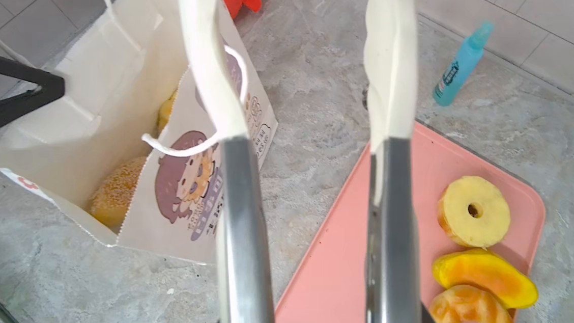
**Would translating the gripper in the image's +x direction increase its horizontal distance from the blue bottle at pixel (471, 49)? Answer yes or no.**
No

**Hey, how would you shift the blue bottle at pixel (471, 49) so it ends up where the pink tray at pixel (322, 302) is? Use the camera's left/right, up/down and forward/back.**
Left: 19.9 cm, then down: 30.9 cm, then back: 0.9 cm

